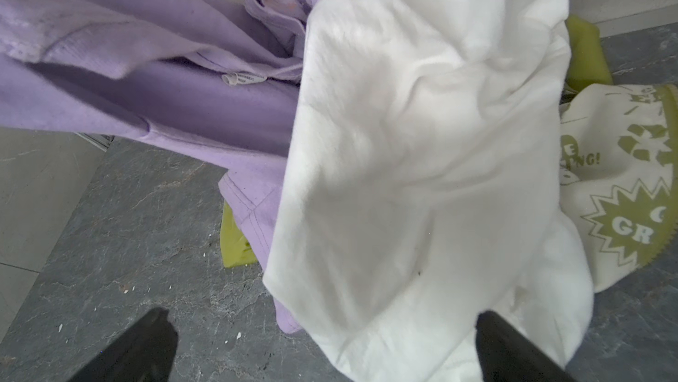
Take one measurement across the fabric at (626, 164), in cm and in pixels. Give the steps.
True size ≈ 11.9 cm
Endpoints: (626, 85), (626, 274)
Size in pixels = 274 - 85 = 189 px
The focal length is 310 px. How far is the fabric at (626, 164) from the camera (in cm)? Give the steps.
Depth = focal length × true size / size in pixels = 310 × 11.9 / 189 = 19.5 cm
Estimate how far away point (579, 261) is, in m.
0.178
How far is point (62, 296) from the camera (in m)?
0.490
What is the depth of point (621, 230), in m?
0.190
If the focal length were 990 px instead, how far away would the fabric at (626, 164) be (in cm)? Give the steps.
Depth = focal length × true size / size in pixels = 990 × 11.9 / 189 = 62.3 cm
